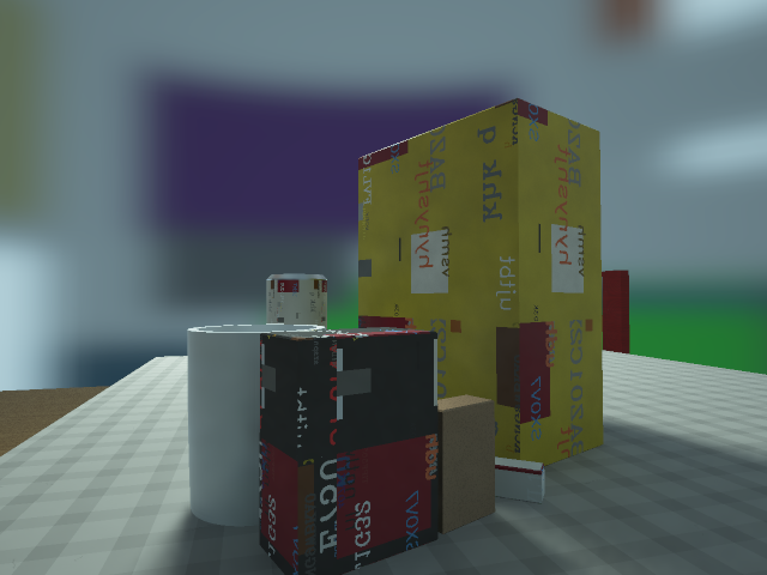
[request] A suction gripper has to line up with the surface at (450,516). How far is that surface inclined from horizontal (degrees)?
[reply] 90 degrees
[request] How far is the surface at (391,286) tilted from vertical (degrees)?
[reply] 0 degrees
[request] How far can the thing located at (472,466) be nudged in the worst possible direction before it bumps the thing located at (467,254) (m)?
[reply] 0.06 meters
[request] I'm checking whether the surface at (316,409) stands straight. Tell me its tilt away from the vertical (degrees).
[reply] 0 degrees
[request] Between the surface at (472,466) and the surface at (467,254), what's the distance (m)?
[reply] 0.15 meters
